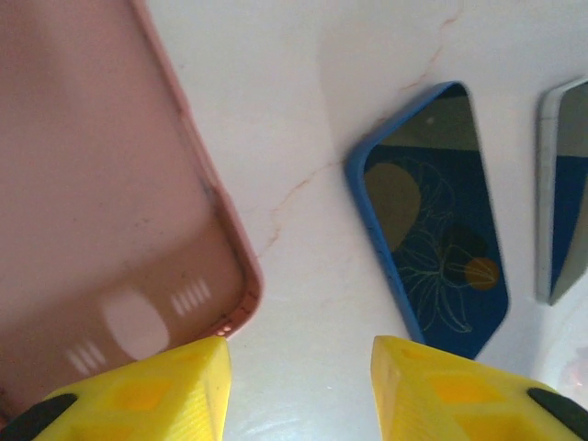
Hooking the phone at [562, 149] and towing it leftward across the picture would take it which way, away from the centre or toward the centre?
toward the centre
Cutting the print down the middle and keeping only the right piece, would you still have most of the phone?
yes
